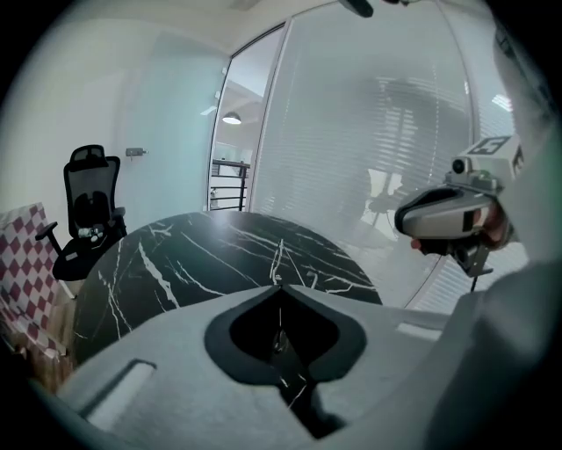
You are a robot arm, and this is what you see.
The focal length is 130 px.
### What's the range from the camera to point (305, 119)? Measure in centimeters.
It's 59.9cm away.

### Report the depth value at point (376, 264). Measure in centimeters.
It's roughly 50.1cm from the lens.

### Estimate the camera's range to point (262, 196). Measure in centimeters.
Somewhere near 88.3cm.

